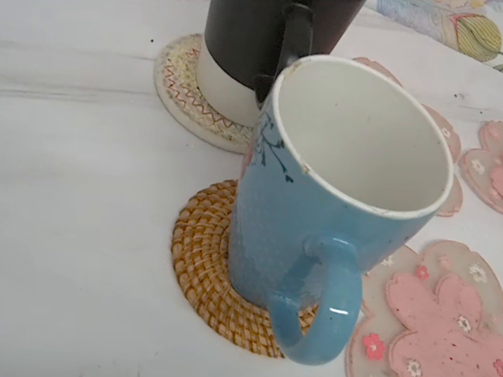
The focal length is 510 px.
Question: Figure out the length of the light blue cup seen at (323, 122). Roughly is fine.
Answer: Roughly 0.12m

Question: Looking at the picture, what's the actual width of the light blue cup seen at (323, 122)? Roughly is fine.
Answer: Roughly 0.07m

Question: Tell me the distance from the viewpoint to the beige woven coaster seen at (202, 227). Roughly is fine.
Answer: Roughly 0.28m

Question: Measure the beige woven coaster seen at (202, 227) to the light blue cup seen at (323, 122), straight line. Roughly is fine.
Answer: Roughly 0.09m

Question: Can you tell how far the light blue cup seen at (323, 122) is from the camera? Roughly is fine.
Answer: Roughly 0.24m

